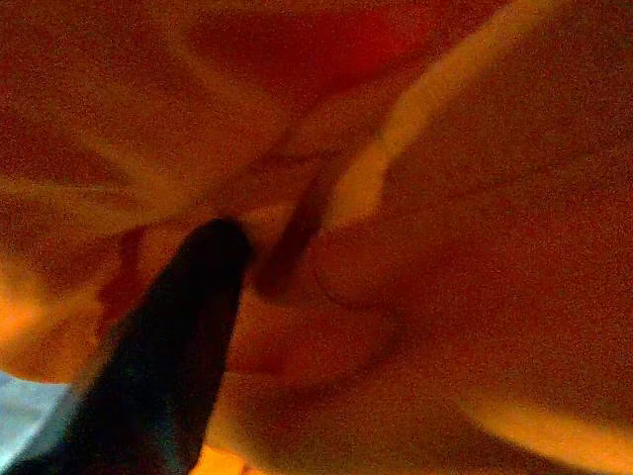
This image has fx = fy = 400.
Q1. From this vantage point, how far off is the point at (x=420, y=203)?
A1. approximately 3 in

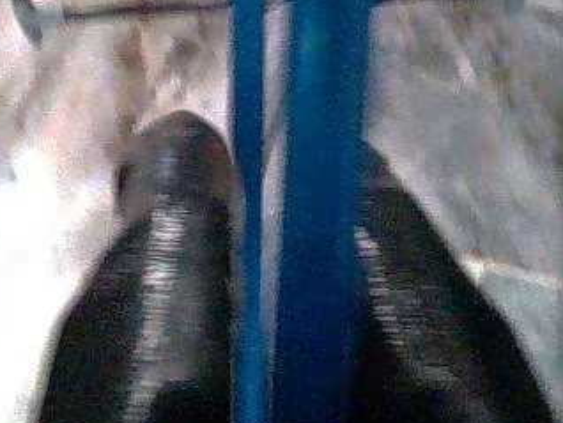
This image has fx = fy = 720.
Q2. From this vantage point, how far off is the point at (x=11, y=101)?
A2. approximately 32 in

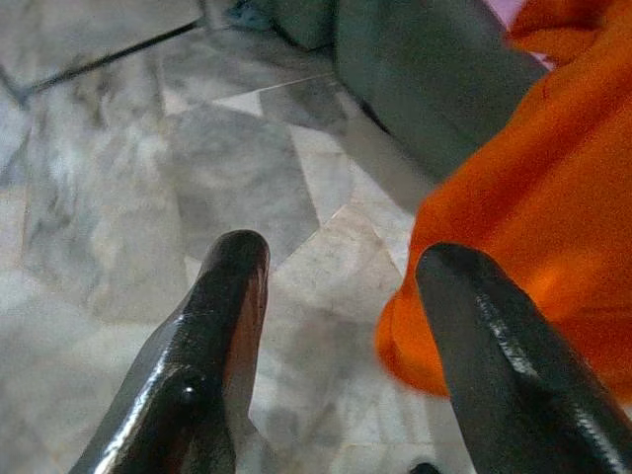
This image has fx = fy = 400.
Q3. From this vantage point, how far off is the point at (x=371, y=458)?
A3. approximately 28 in

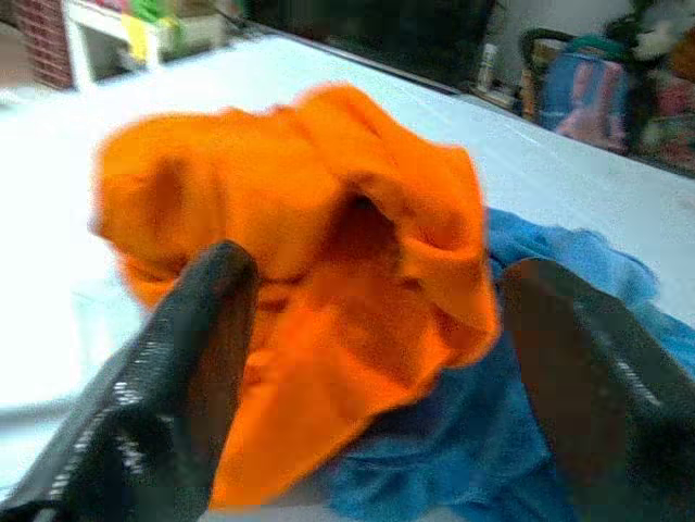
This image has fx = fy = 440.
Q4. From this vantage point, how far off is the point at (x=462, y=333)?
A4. approximately 5 in

